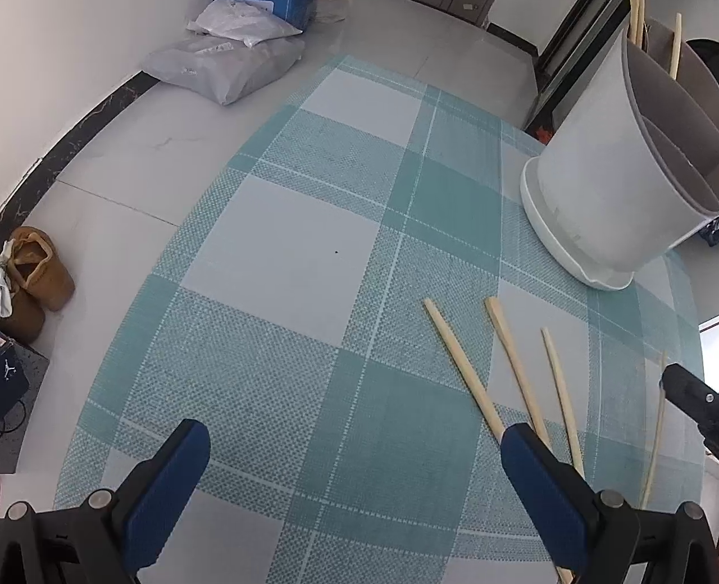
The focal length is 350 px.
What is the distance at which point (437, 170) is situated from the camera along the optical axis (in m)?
0.213

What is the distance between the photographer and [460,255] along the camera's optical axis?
185 millimetres

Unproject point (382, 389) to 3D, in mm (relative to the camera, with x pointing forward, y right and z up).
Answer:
(141, 10, -41)

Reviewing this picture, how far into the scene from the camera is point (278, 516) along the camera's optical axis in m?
0.108

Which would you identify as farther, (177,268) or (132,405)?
(177,268)

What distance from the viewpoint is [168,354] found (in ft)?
0.408

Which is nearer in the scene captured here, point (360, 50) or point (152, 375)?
point (152, 375)

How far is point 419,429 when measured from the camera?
0.447 feet

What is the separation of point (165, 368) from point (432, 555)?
136mm

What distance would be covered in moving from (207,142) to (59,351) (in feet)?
1.882

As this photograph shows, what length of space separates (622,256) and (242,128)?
0.851 meters

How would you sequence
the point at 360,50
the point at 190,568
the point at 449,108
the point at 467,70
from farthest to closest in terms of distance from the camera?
the point at 467,70 > the point at 360,50 > the point at 449,108 > the point at 190,568

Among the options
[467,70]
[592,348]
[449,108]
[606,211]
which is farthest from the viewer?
[467,70]

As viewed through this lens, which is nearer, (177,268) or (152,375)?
(152,375)

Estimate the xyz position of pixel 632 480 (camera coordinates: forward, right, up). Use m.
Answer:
(0.148, 0.182, -0.116)

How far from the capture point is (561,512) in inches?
2.36

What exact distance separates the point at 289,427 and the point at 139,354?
7.0cm

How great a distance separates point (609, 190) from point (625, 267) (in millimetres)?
61

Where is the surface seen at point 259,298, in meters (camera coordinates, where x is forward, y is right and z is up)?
(0.145, -0.043, -0.002)

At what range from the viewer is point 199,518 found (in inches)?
3.91

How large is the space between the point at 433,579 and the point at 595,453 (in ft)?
0.391

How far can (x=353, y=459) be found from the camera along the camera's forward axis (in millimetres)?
125

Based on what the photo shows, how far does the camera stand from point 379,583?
10.2cm
